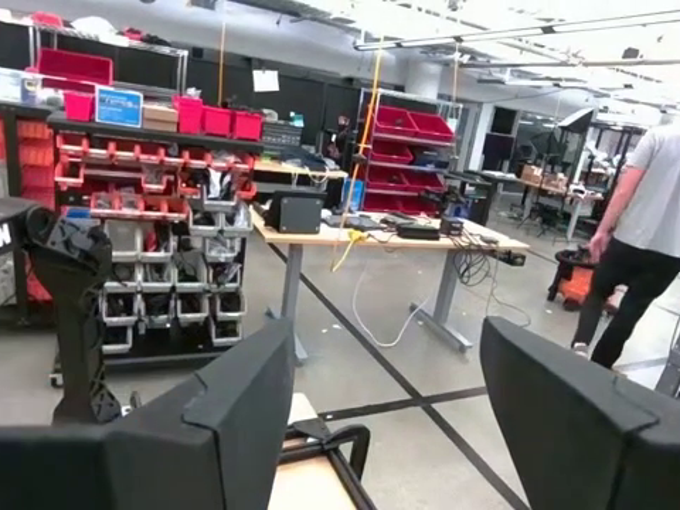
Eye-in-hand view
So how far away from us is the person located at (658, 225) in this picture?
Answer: 245cm
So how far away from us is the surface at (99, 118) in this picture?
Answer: 194cm
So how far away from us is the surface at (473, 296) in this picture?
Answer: 412cm
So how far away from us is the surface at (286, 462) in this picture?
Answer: 79cm
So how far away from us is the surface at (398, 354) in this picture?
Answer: 296cm
